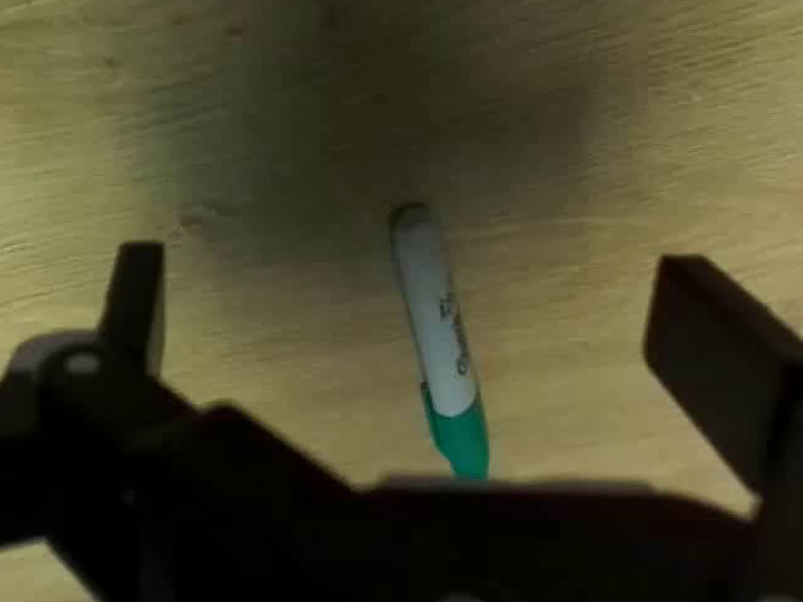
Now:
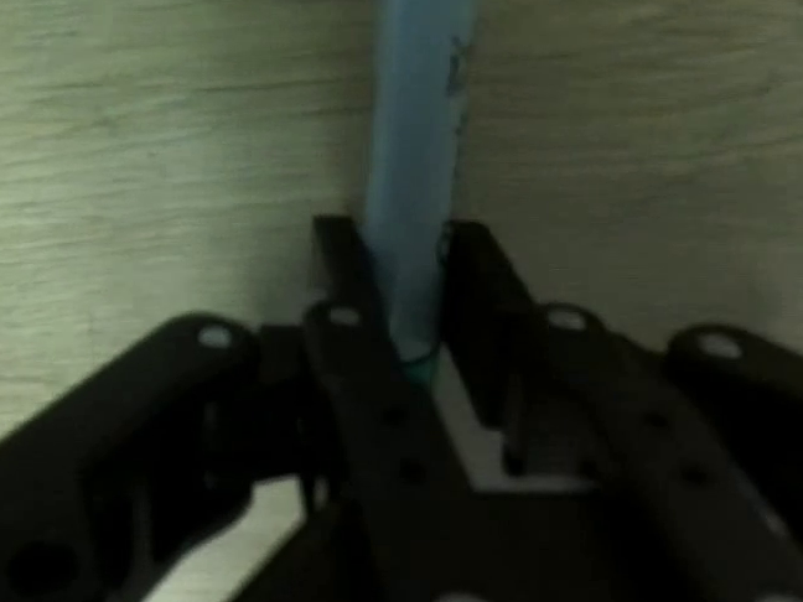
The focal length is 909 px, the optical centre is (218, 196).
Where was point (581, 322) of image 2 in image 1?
on the gripper
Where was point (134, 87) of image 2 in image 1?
[276, 342]
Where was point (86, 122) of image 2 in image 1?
[247, 360]
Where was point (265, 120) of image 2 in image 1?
[350, 347]
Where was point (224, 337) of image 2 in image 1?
on the gripper
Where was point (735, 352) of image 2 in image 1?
on the gripper
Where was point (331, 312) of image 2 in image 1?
on the gripper
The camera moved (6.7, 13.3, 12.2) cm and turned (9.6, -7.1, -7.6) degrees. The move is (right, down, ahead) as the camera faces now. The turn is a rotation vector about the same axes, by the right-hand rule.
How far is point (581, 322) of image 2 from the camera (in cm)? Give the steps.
Same point in image 1: it moves with the camera, so can't triangulate
Depth by eye ≈ 12.6 cm
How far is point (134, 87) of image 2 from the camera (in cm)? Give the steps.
Same point in image 1: (276, 342)
Lens distortion: small
Corrected for the turn = (276, 342) rotated by (-9.6, 7.1, 7.6) degrees = (364, 522)
Parallax in y = 522 − 87 = 435 px
Pixels from centre = 522 − 196 = 326 px
Depth = (focal length × move down − pixels from centre × move ahead) / parallax = (909 × 13.3 − 326 × 12.2) / 435 = (12089.7 − 3977.2) / 435 = 8112.5 / 435 = 18.6 cm
